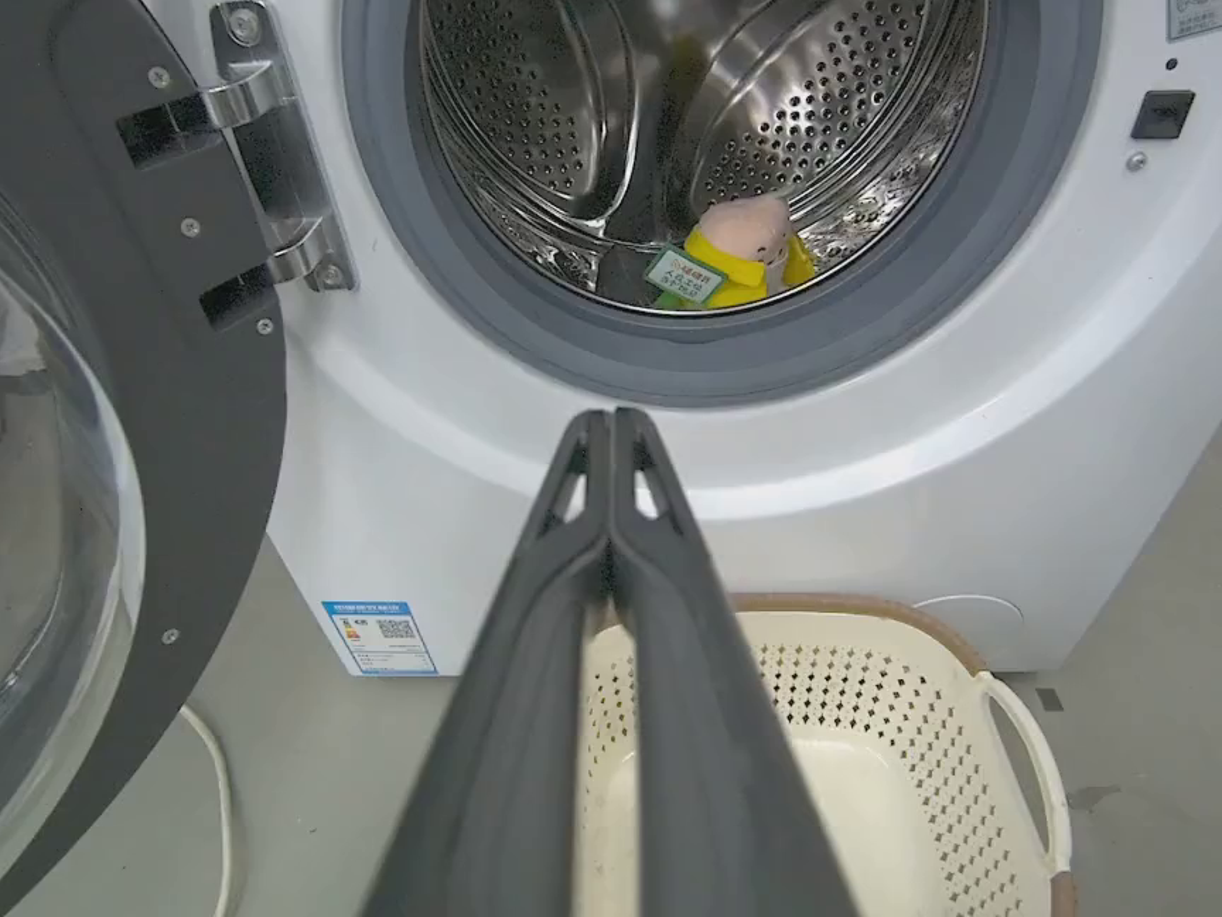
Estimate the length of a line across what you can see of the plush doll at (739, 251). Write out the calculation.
Real span ≈ 11.4 cm
Opposite edges: (651, 281), (795, 233)
Apparent span = √((795 − 651)² + (281 − 233)²) = 152 px
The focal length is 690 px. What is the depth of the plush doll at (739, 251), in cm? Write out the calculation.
Distance from the camera = focal length × real span ÷ apparent span = 690 × 11.4 ÷ 152 = 51.8 cm
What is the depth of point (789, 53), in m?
0.63
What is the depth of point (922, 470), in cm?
42.2
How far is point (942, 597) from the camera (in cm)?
50.0
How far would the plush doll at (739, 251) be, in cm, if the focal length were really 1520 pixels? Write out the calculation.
Distance from the camera = focal length × real span ÷ apparent span = 1520 × 11.4 ÷ 152 = 114.0 cm
